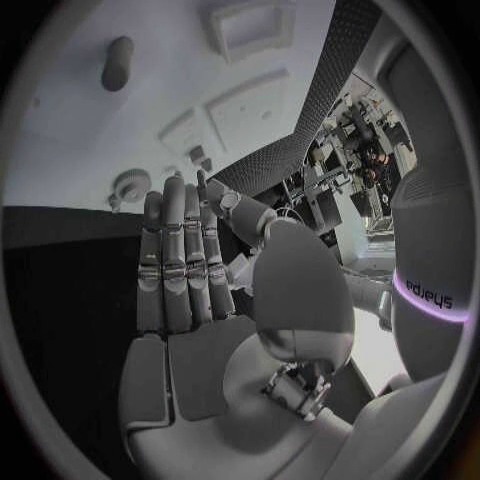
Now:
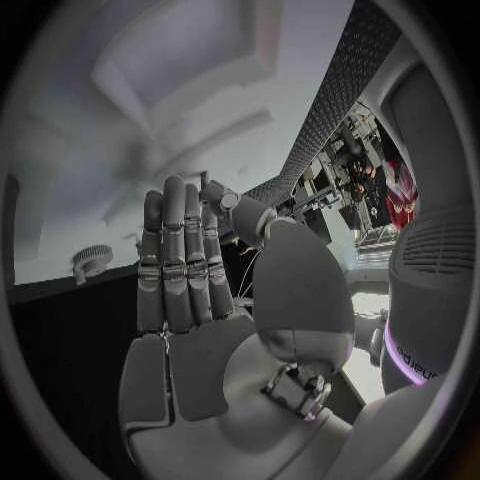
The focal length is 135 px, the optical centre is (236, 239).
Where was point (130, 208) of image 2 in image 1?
[182, 127]
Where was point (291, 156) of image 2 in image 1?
[302, 115]
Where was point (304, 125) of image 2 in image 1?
[311, 87]
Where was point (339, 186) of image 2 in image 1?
[350, 170]
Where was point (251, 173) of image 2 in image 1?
[271, 123]
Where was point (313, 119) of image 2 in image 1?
[318, 83]
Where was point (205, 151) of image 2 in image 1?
[245, 90]
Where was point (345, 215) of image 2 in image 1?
[356, 201]
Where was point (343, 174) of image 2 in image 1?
[354, 159]
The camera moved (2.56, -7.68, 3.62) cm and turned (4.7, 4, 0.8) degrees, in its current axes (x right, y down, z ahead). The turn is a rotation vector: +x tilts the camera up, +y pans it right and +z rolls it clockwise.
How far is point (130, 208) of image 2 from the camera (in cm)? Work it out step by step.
Same point in image 1: (182, 127)
Lens distortion: too large to triangulate
Depth ≈ 10.9 cm
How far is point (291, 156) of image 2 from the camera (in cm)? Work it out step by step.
Same point in image 1: (302, 115)
Lens distortion: too large to triangulate
Depth ≈ 21.2 cm
